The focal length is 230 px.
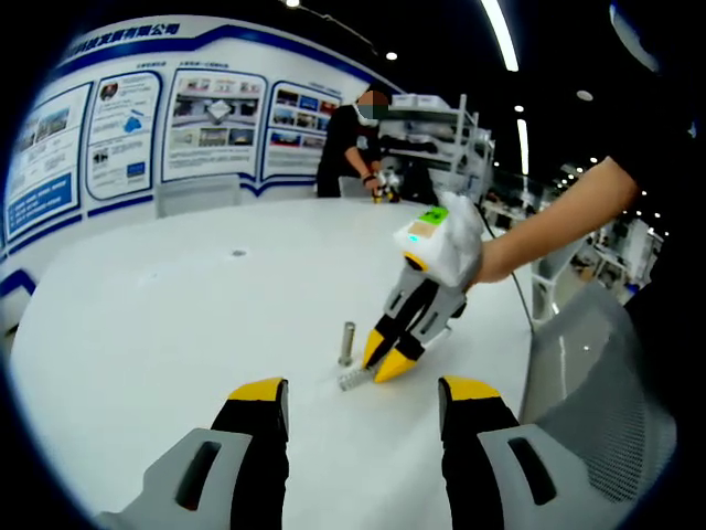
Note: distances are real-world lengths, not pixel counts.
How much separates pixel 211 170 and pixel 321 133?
1350 mm

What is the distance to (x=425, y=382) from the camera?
0.810 ft

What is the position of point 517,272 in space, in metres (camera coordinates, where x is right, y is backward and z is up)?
(0.534, -0.658, -0.006)

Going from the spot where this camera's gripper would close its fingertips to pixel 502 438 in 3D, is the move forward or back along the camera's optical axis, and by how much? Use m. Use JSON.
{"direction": "back", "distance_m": 0.068}

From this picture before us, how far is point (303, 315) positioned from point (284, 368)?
4.15 inches

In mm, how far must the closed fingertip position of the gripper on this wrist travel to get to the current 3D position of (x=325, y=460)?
115

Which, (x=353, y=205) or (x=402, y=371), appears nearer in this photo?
(x=402, y=371)

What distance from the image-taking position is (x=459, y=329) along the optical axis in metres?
0.352

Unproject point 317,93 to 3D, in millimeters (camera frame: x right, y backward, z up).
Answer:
(-476, -2069, 2008)

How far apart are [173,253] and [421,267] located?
22.49 inches

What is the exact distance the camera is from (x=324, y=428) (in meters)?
0.181

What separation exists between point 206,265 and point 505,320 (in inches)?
24.40

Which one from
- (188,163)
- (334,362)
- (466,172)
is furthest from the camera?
(466,172)

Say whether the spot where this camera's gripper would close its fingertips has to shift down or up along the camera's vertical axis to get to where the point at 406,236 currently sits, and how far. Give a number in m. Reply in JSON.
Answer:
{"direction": "up", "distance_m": 0.088}

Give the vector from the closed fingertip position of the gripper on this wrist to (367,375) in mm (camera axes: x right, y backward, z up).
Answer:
(6, -133, -62)

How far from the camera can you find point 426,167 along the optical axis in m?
2.240

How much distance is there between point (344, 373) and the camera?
0.249m

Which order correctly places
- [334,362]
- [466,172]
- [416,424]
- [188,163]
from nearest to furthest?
[416,424], [334,362], [188,163], [466,172]

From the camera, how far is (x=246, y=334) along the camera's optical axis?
0.909ft

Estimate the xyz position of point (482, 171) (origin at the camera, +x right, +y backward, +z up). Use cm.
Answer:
(182.4, -289.6, 146.0)

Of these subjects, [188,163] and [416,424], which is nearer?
[416,424]

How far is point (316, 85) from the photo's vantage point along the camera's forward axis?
2003 millimetres

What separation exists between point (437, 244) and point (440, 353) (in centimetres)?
18.2

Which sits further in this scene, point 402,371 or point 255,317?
point 255,317

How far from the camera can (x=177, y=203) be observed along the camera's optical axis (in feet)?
2.497

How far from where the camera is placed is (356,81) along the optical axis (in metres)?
2.346

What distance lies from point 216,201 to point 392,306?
40.03 inches
